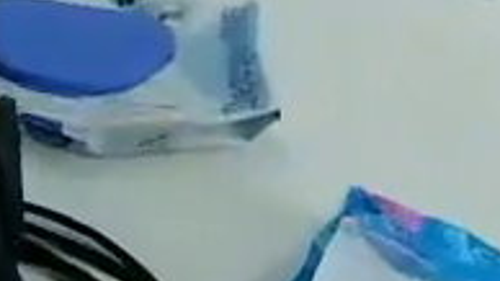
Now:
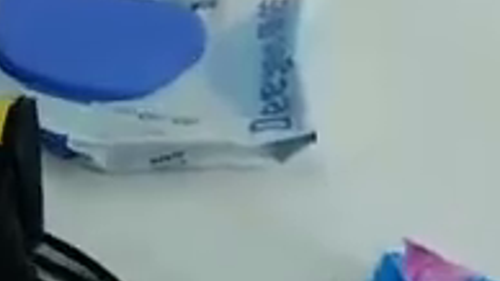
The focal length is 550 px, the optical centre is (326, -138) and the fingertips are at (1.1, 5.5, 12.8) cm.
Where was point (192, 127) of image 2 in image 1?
[171, 111]
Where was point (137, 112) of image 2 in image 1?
[122, 102]
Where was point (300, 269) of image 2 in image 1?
[273, 225]
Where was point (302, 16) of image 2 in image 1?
[260, 21]
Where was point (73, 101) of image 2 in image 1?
[63, 96]
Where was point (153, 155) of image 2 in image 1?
[139, 139]
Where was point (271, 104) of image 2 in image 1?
[238, 90]
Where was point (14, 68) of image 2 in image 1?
[5, 70]
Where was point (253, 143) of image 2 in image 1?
[225, 121]
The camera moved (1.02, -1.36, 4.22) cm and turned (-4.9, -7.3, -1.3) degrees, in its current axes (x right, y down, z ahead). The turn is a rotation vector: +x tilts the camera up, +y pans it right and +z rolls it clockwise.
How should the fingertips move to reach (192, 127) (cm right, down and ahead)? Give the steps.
Same point in image 1: (171, 111)
Lens distortion: large, but it has little effect on this depth
Corrected for the turn = (171, 111) rotated by (4.9, 7.3, 1.3) degrees = (244, 48)
Disparity in y = 48 − 127 = -79 px
Pixels from centre = 48 − (-138) = 186 px
Depth = (focal length × move down − pixels from centre × move ahead) ÷ disparity = (550 × (-1.36) − 186 × 4.22) ÷ (-79) = (-748 − 784.92) ÷ (-79) = -1532.92 ÷ (-79) = 19.4 cm
Right of the camera ≈ -5.3 cm
Down from the camera ≈ 10.4 cm
Offset = (right, down, depth) − fingertips = (-5.3, 10.4, 19.4) − (1.1, 5.5, 12.8) = (-6.4, 4.9, 6.6) cm
Is that point where the fingertips would close? no
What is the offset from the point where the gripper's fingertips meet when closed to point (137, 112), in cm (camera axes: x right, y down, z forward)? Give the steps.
Same point in image 1: (122, 102)
Lens distortion: large, but it has little effect on this depth
Corrected for the turn = (122, 102) rotated by (4.9, 7.3, 1.3) degrees = (199, 37)
Disparity in y = 37 − 112 = -75 px
Pixels from centre = 37 − (-138) = 175 px
Depth = (focal length × move down − pixels from centre × move ahead) ÷ disparity = (550 × (-1.36) − 175 × 4.22) ÷ (-75) = (-748 − 738.5) ÷ (-75) = -1486.5 ÷ (-75) = 19.8 cm
Right of the camera ≈ -7.7 cm
Down from the camera ≈ 10.1 cm
Offset = (right, down, depth) − fingertips = (-7.7, 10.1, 19.8) − (1.1, 5.5, 12.8) = (-8.8, 4.6, 7.0) cm
Is that point where the fingertips would close? no
